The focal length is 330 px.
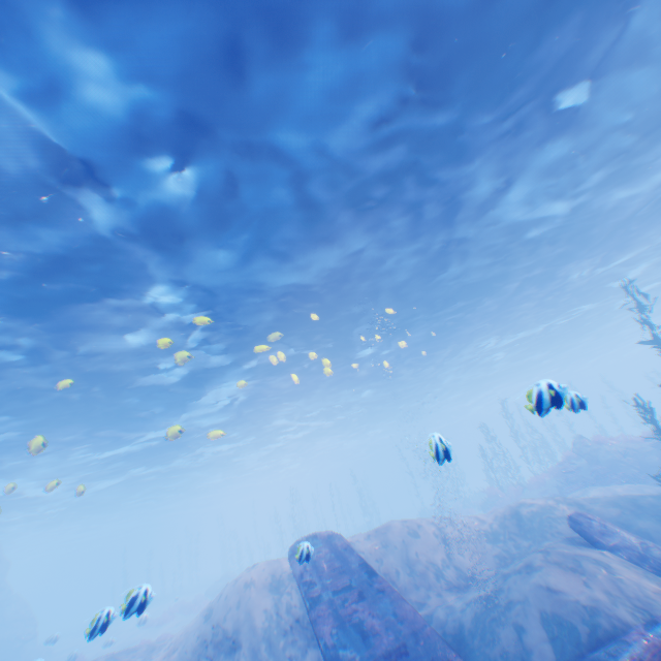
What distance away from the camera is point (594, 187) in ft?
45.7

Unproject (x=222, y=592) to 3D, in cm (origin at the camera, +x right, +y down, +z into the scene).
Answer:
(-388, 941, 1188)

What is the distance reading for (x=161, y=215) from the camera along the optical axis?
9234 millimetres

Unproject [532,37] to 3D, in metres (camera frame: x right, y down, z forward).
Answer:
(4.87, -7.07, 7.98)

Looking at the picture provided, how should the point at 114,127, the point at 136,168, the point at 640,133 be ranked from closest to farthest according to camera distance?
the point at 114,127 → the point at 136,168 → the point at 640,133

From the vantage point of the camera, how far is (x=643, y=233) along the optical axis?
1925 centimetres

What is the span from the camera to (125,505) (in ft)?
158

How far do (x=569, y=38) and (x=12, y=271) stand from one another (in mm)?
16057

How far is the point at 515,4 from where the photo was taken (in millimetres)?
7273

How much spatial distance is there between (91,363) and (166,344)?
7244 mm

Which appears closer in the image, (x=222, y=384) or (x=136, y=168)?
(x=136, y=168)

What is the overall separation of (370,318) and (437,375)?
18935 mm

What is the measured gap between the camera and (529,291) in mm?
21844

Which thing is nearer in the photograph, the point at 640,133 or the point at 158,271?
the point at 158,271

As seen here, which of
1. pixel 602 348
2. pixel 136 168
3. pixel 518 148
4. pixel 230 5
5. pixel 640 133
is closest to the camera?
pixel 230 5

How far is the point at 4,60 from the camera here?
5.77 meters

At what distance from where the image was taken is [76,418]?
61.7ft

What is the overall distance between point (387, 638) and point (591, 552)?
509cm

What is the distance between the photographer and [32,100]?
6336 mm

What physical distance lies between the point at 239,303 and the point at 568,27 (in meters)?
12.8

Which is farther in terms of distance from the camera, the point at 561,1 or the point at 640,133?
the point at 640,133

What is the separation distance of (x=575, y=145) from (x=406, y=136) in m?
6.82

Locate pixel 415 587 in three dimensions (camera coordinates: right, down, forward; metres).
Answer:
(2.57, 7.75, 9.98)
